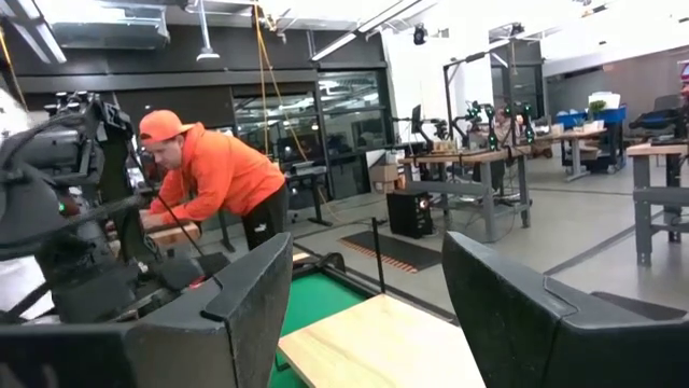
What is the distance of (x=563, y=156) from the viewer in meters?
5.177

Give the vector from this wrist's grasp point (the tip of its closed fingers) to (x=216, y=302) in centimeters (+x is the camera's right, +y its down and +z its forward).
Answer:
(-3.4, 0.2, -4.4)

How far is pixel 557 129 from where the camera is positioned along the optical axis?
455.4 cm

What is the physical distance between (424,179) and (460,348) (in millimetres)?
3382

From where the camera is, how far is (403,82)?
5.221 metres

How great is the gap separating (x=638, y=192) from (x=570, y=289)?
2782mm

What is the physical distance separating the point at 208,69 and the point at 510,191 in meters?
3.841

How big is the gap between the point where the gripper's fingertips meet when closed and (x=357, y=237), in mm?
3611

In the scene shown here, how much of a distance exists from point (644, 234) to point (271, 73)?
13.928 ft

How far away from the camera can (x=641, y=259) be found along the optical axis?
223.3 centimetres

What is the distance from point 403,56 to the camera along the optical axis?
519.1 cm

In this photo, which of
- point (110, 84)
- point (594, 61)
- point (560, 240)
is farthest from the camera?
point (594, 61)

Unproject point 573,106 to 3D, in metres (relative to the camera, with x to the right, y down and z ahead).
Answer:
(3.193, -1.177, 4.820)

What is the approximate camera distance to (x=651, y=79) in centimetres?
425.7

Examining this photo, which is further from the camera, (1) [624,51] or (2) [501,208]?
(1) [624,51]

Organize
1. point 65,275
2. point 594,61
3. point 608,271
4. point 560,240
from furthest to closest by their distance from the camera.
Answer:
point 594,61
point 560,240
point 608,271
point 65,275

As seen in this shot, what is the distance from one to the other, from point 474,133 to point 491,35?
240.7 cm

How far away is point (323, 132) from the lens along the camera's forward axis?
16.465ft

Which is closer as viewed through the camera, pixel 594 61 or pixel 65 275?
pixel 65 275

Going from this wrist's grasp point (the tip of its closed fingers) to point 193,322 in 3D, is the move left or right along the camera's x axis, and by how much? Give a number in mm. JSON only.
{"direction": "left", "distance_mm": 35}

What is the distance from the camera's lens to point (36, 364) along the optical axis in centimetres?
3.5

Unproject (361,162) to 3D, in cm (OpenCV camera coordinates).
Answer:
(28.5, -44.5, 538.2)

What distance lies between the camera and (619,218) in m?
3.085

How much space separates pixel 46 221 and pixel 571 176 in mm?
5911

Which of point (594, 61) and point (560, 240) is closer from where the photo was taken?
point (560, 240)

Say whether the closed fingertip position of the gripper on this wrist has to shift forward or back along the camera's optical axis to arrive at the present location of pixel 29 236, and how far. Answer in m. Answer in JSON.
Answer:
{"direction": "forward", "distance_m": 0.149}

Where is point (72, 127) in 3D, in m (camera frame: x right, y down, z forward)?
(-0.262, -0.062, 0.338)
